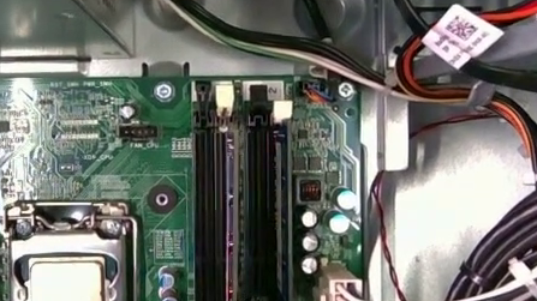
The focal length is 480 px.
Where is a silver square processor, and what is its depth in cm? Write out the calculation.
Position in the image: (65, 286)
Edges: (27, 299), (104, 296)
Span in pixels = √((104 − 27)² + (299 − 296)²) = 77 px
Real span ≈ 3.0 cm
Distance = focal length × real span / span in pixels = 480 × 3.0 / 77 = 18.7 cm
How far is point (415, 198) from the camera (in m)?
0.21
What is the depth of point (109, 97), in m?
0.19
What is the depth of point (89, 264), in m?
0.19
